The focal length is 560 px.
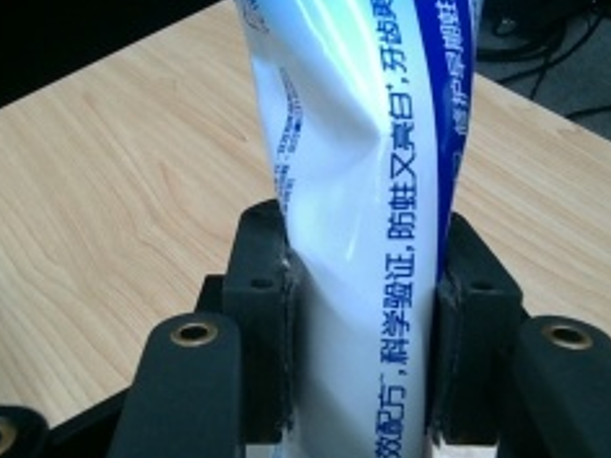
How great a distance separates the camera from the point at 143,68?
1.526 ft

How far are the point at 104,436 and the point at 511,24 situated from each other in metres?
1.66

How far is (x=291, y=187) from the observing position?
0.275ft

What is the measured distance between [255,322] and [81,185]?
343mm

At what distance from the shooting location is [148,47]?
485 mm

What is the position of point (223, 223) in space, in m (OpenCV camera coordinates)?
(-0.051, -0.003, 0.354)

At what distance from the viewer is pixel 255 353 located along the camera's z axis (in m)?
0.08

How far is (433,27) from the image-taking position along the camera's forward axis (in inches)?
2.91

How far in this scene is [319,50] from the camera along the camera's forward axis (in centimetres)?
7.4

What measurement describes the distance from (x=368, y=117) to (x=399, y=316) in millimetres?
27

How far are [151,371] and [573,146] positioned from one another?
38.0cm

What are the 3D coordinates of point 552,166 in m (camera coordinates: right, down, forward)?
(0.162, -0.041, 0.369)

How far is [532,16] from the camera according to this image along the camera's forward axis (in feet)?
4.78

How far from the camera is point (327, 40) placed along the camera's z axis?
73 millimetres

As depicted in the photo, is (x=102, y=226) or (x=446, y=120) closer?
(x=446, y=120)

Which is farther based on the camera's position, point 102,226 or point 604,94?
point 604,94

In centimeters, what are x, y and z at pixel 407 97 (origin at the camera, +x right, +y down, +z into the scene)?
(1.3, -1.7, 7.4)

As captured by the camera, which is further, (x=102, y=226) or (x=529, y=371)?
(x=102, y=226)

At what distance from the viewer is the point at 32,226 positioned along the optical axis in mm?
364

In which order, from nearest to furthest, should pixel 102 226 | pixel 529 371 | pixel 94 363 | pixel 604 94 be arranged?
pixel 529 371
pixel 94 363
pixel 102 226
pixel 604 94

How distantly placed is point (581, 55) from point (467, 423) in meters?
1.65

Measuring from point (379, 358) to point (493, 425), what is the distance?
20 mm

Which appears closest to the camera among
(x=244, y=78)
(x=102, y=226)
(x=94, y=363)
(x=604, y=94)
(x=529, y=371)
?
(x=529, y=371)
